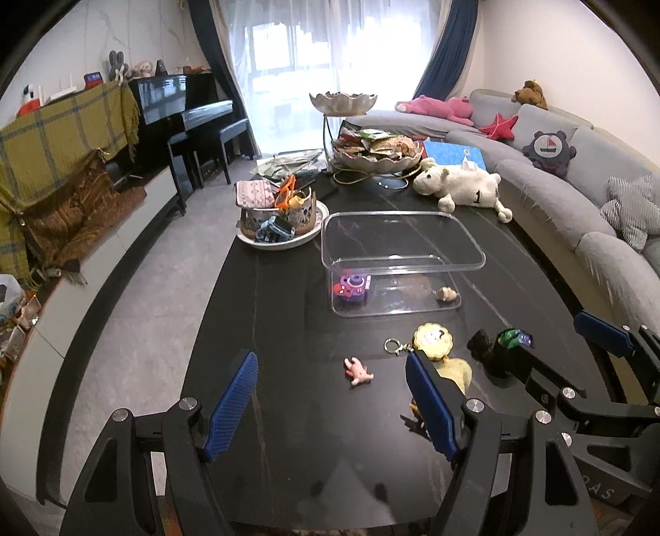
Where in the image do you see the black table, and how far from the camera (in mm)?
(264,330), 368 mm

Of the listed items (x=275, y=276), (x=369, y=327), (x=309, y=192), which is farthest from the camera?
(x=309, y=192)

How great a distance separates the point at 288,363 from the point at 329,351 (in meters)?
0.058

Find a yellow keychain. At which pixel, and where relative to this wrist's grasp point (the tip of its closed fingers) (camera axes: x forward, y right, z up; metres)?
(429, 339), offset (0.194, 0.134, -0.038)

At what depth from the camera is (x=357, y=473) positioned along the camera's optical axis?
221mm

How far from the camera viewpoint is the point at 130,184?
3.792 feet

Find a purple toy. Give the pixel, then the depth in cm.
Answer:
(351,286), 39.1 cm

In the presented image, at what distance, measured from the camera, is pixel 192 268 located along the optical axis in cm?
115.2

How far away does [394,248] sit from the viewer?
0.461 metres

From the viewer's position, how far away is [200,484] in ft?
0.139

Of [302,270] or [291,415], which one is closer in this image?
[291,415]

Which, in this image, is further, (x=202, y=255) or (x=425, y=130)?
(x=425, y=130)

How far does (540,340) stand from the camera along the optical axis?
0.313 m

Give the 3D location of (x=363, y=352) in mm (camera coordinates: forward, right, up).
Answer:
(334, 44, -89)

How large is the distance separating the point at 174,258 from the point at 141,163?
0.813 metres

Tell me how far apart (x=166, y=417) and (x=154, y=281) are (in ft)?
4.419

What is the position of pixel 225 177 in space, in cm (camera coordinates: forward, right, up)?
(206.2, -97.8, 100.8)

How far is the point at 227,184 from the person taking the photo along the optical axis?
1.928 metres

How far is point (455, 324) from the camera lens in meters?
0.355

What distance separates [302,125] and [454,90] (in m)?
1.805

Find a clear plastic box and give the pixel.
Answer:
(402, 264)
